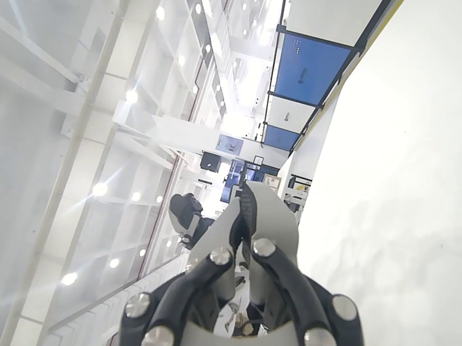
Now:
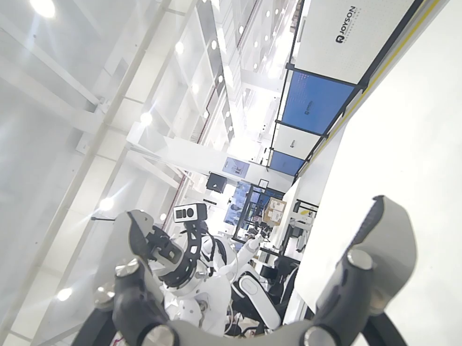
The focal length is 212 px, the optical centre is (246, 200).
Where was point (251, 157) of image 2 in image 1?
[245, 133]
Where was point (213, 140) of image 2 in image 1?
[205, 117]
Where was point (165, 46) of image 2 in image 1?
[144, 11]
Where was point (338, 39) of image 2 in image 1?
out of view
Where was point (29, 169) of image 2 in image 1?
[14, 157]
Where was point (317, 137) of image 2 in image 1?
[312, 108]
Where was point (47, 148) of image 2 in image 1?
[29, 133]
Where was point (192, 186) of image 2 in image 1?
[186, 166]
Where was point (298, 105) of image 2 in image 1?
[291, 74]
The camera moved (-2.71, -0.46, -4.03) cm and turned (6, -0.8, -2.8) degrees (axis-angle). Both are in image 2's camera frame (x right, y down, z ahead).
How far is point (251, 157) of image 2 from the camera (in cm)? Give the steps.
Same point in image 1: (245, 133)
Lens distortion: small
With the camera's turn undone = (245, 133) rotated by (-6, 0.8, 2.8) degrees = (251, 157)
Parallax in x = 251 - 251 = 0 px, too small to triangulate
Estimated depth: about 851.6 cm
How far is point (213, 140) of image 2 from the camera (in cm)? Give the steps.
Same point in image 1: (205, 117)
Lens distortion: small
With the camera's turn undone = (205, 117) rotated by (-6, 0.8, 2.8) degrees = (213, 140)
Parallax in x = 213 - 213 = 0 px, too small to triangulate
Estimated depth: about 891.6 cm
